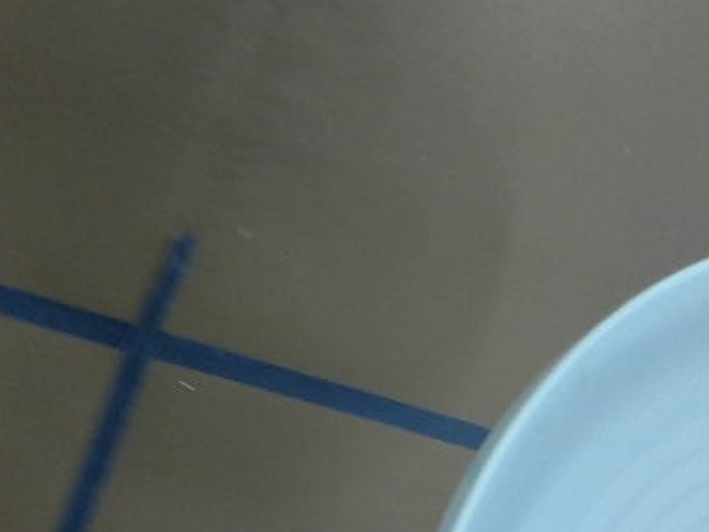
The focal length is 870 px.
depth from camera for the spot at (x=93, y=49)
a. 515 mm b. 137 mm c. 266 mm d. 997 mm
c
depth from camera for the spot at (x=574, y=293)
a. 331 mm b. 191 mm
a
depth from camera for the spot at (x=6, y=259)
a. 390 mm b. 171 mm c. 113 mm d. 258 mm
d
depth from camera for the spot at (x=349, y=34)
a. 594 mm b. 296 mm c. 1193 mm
b
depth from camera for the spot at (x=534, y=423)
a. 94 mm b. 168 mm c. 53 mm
b
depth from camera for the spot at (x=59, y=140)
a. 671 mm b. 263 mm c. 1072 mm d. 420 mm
b
